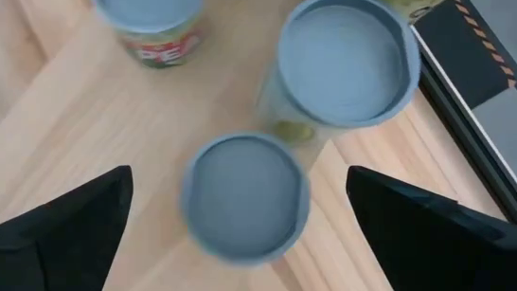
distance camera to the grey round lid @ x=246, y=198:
15.6 cm
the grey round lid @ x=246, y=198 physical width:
6.3 cm
